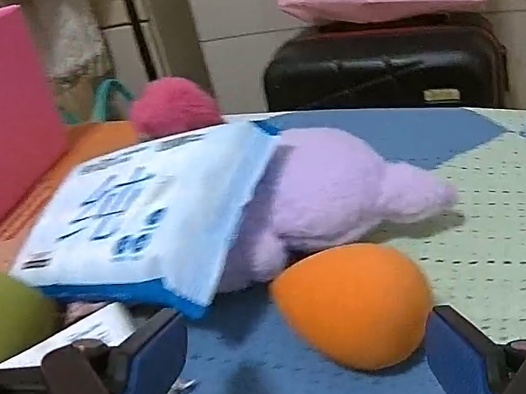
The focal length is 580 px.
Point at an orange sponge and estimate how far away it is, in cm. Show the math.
Location: (352, 300)
Edges: (312, 255), (412, 354)
Size in the image = √((412 − 312)² + (354 − 255)²) = 141 px
Physical size ≈ 4.4 cm
Distance from the camera = focal length × physical size ÷ size in the image = 580 × 4.4 ÷ 141 = 18.1 cm
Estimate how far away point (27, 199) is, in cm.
33.5
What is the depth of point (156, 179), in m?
0.219
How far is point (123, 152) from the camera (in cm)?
25.4
